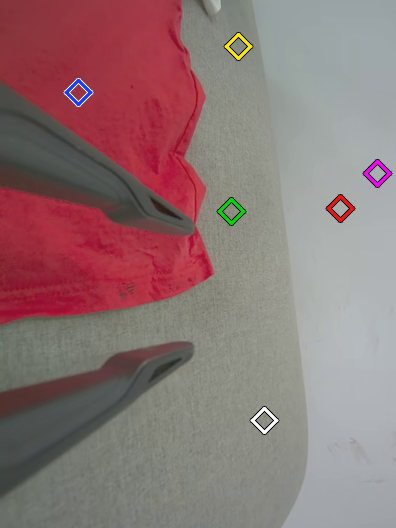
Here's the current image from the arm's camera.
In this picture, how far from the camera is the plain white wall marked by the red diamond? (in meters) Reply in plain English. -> The distance from the camera to the plain white wall marked by the red diamond is 0.498 metres.
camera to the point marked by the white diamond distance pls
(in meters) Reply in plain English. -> The point marked by the white diamond has a depth from the camera of 0.261 metres.
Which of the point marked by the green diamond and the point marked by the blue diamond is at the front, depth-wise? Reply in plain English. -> For the point marked by the green diamond versus the point marked by the blue diamond, closer to the camera is the point marked by the blue diamond.
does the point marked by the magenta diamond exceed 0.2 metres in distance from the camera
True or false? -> True
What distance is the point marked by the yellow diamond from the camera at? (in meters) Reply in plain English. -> The depth at the point marked by the yellow diamond is 0.340 metres.
